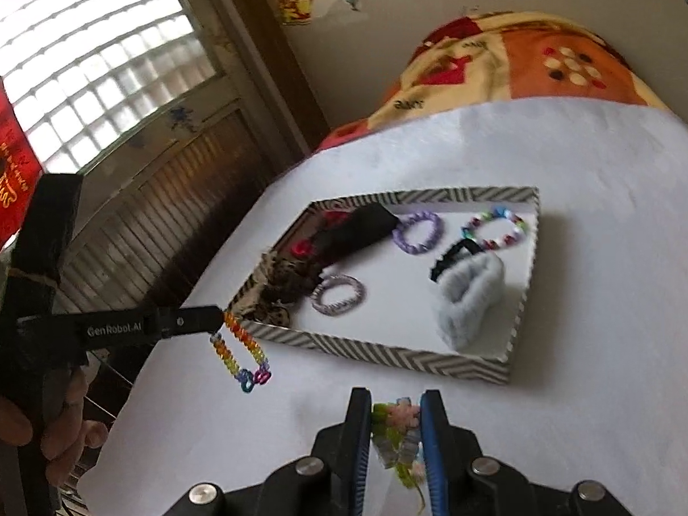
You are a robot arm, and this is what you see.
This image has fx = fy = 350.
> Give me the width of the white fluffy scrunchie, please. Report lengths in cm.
About 4.7 cm, judging by the image.
